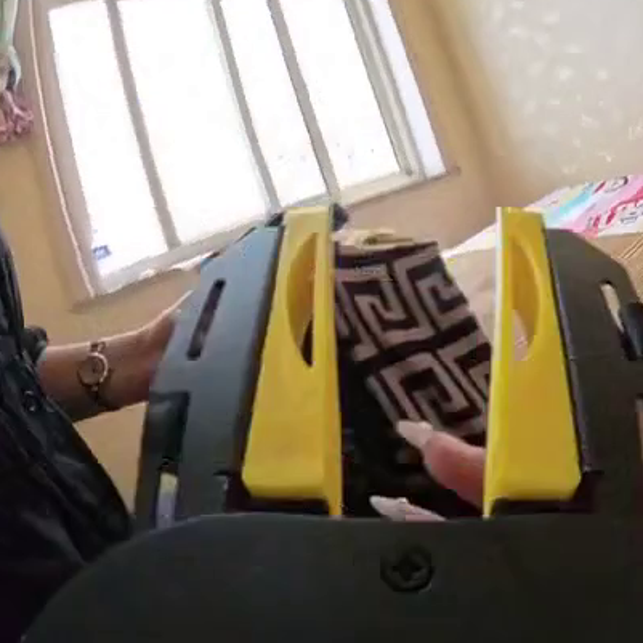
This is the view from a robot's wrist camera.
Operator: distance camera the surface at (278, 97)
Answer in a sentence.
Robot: The surface at (278, 97) is at a depth of 243.9 centimeters.
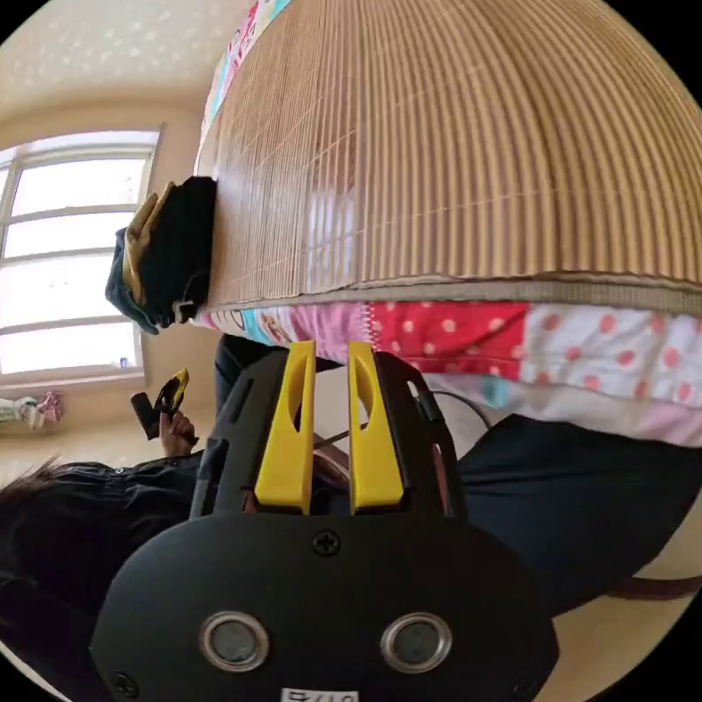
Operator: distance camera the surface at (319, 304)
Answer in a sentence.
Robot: The surface at (319, 304) is at a depth of 23.2 centimeters.
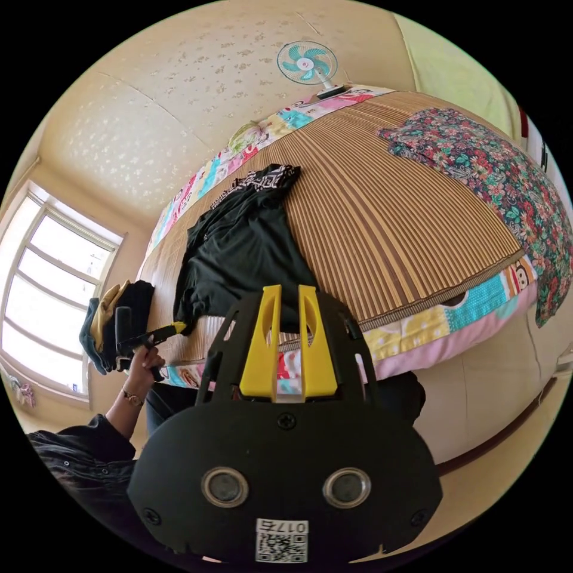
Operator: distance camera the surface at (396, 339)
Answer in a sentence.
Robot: The surface at (396, 339) is at a depth of 18.9 centimeters.
